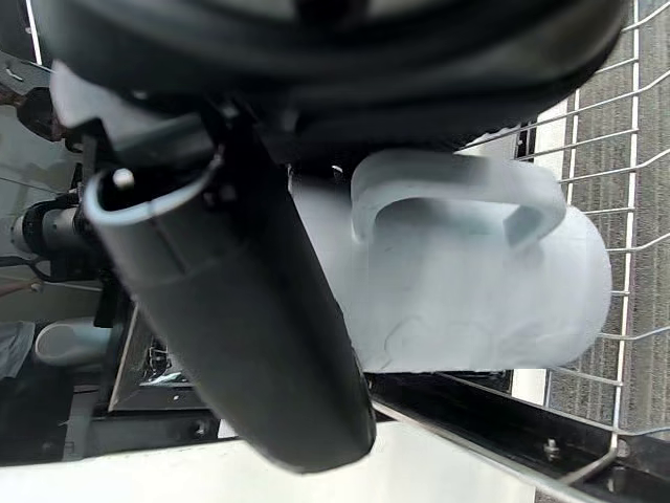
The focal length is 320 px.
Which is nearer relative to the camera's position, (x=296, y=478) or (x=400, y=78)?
(x=400, y=78)

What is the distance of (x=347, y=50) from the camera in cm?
4.7

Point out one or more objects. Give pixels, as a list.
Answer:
- pale cup (472, 305)
- wire rack (628, 199)

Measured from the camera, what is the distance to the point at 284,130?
61mm

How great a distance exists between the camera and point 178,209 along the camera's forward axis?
0.051 metres

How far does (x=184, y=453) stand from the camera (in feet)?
0.644

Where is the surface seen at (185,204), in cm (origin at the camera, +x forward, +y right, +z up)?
(5.1, -2.4, 0.9)

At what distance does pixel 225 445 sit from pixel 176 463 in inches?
1.18

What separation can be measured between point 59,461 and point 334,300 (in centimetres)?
19.7

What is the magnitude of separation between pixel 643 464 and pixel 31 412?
27.8 cm

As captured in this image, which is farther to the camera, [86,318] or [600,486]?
[86,318]

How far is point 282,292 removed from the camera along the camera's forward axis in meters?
0.057

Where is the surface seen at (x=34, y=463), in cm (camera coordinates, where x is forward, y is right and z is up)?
(15.6, -15.5, -10.5)

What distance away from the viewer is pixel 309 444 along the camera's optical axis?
0.068 meters

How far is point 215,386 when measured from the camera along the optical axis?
5.9 cm

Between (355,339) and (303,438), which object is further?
(355,339)

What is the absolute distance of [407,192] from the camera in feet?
0.218

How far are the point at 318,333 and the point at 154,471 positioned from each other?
19.7cm
